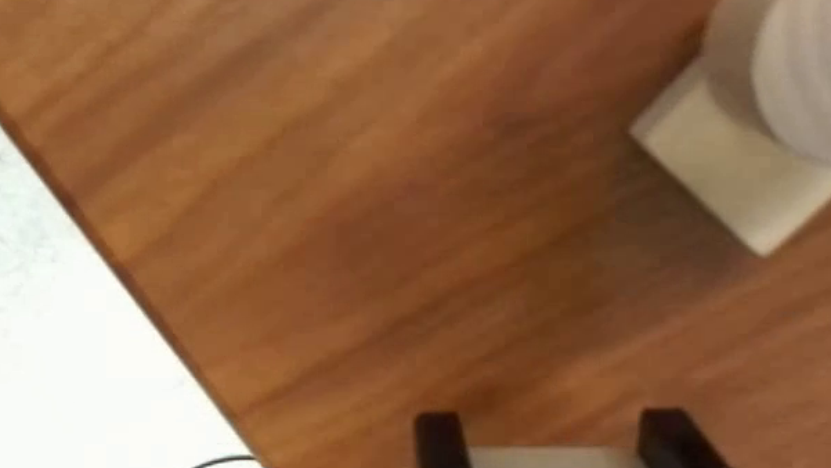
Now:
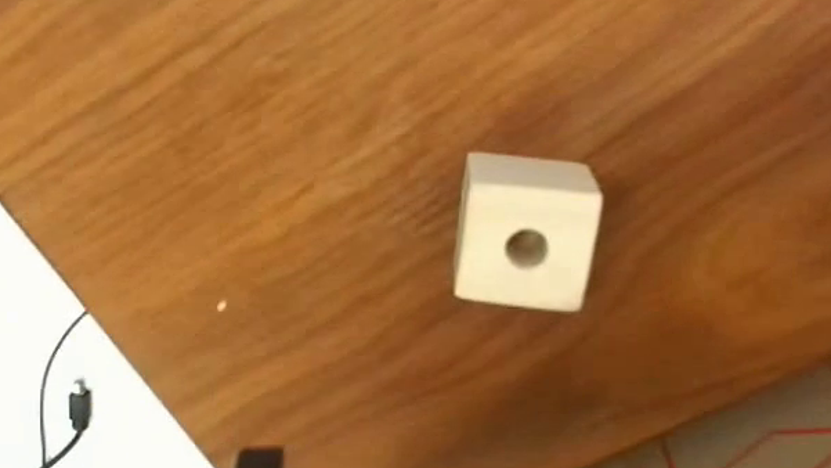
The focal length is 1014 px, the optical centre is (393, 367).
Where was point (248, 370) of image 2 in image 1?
out of view
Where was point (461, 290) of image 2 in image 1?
out of view
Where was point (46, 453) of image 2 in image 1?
out of view
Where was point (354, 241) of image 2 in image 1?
out of view
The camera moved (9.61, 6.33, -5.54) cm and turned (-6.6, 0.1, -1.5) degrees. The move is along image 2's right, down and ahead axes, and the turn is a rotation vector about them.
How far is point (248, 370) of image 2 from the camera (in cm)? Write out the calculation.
Same point in image 1: out of view, so can't triangulate
Depth ~ 29.0 cm
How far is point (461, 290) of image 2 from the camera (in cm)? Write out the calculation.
Same point in image 1: out of view, so can't triangulate
Depth ~ 24.8 cm
